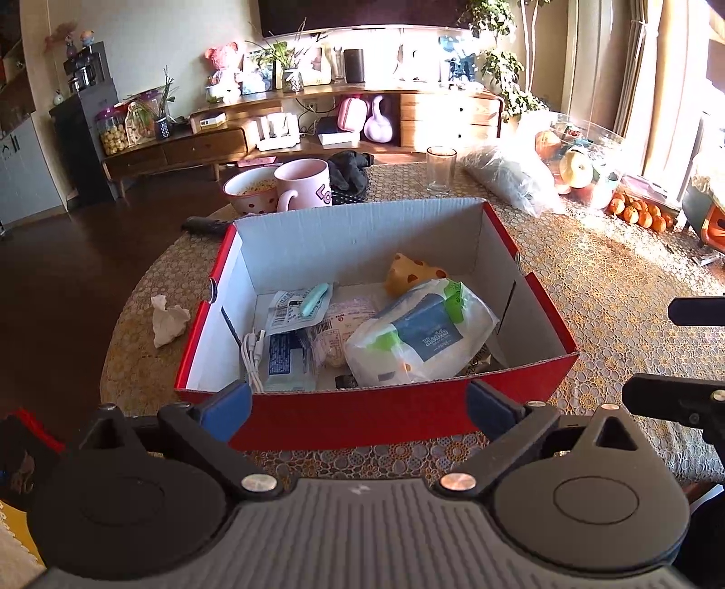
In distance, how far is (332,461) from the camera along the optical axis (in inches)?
10.53

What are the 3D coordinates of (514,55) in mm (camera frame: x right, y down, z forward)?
(818, -1303, 1298)

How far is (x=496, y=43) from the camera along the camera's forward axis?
1293 millimetres

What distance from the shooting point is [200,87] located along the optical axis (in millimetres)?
1688

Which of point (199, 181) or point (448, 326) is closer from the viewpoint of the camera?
point (448, 326)

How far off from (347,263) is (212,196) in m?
1.738

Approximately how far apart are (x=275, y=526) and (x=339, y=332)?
0.264 metres

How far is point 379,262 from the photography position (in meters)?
0.396

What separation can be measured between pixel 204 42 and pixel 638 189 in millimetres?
2282

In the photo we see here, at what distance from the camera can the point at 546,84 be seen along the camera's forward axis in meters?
1.368

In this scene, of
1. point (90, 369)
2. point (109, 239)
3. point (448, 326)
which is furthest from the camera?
point (109, 239)

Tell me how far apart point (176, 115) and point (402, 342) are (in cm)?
239.5

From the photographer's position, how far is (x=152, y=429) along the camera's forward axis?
3.13 inches

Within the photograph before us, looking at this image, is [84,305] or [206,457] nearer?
[206,457]

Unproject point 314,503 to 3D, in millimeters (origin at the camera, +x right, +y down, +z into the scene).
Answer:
(-8, 36, 53)

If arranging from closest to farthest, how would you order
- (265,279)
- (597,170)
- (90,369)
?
(265,279)
(597,170)
(90,369)

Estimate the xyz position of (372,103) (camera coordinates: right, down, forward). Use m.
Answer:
(0.067, -1.031, 1.552)

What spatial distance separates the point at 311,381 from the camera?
31.4 cm

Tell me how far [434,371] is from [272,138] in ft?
6.401

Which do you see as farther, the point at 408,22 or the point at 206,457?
the point at 408,22

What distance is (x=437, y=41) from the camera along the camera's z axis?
1.468m

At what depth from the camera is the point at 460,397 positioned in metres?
0.213

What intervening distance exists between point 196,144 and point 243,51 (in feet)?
2.119
